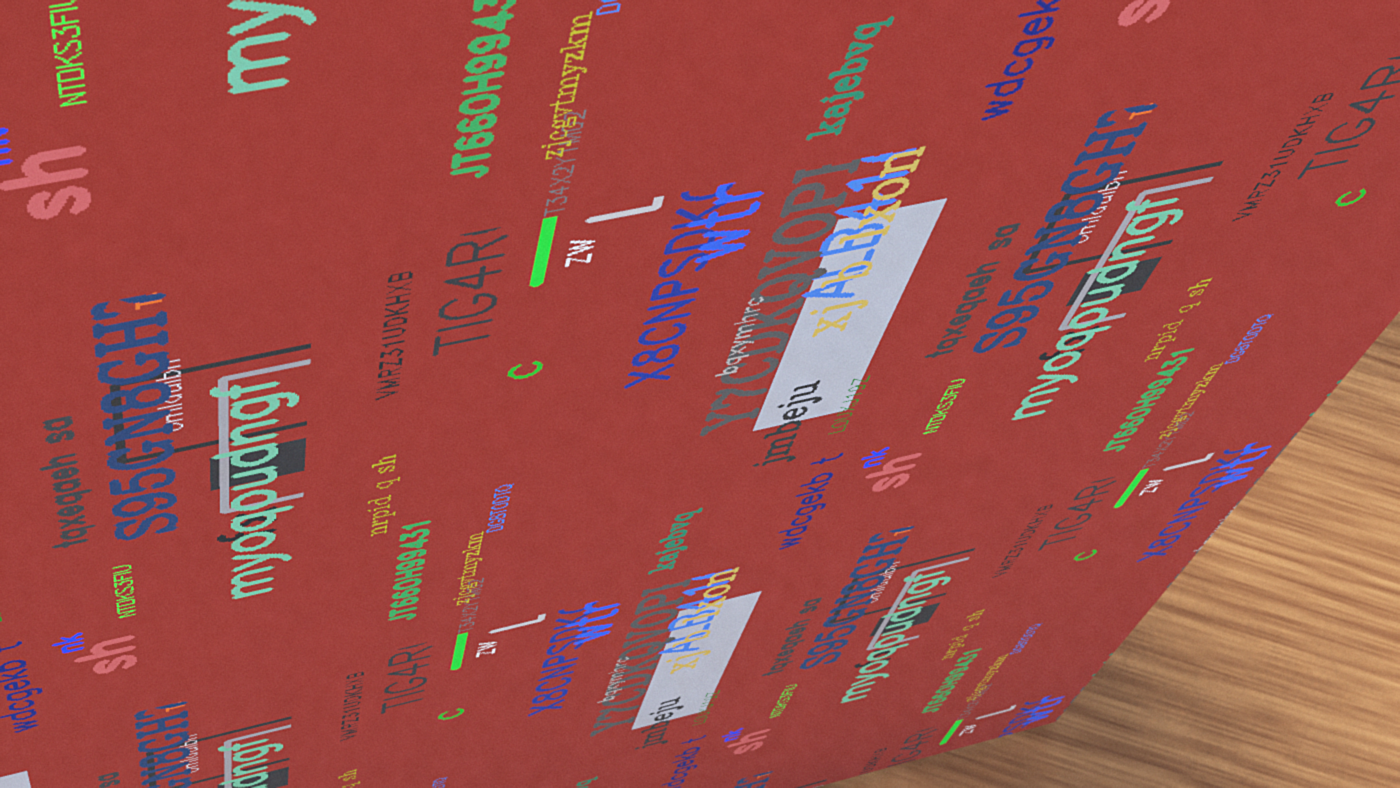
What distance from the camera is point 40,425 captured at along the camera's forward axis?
0.217m

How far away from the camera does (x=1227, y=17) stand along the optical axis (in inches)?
8.70

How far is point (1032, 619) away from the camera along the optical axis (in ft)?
1.215

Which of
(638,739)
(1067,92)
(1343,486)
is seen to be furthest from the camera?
(1343,486)

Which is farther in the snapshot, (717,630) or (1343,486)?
(1343,486)

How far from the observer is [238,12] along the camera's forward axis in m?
0.173

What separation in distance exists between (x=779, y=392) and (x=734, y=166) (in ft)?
0.170

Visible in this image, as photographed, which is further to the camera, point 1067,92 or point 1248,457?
point 1248,457

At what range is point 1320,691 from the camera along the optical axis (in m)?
0.444

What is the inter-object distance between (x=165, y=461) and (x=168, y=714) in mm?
68

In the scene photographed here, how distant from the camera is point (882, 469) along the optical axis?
0.294 meters

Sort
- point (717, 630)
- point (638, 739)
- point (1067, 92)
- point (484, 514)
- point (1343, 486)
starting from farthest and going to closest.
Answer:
point (1343, 486) > point (638, 739) > point (717, 630) > point (484, 514) > point (1067, 92)

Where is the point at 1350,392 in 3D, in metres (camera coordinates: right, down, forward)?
(0.130, 0.000, 0.477)

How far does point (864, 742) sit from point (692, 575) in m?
0.107

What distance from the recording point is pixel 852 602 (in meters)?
0.335

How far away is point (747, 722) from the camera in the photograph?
37.0cm

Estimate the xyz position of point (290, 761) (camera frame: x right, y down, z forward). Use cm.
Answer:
(-5.5, 4.9, 31.8)

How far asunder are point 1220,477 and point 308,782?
0.443 ft

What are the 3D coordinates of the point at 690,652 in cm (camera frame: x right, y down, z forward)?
(-0.1, 3.6, 33.2)

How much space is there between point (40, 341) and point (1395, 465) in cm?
33.1

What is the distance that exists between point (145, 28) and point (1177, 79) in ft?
0.339

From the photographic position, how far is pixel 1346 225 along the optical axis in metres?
0.273

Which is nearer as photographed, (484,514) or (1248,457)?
(484,514)
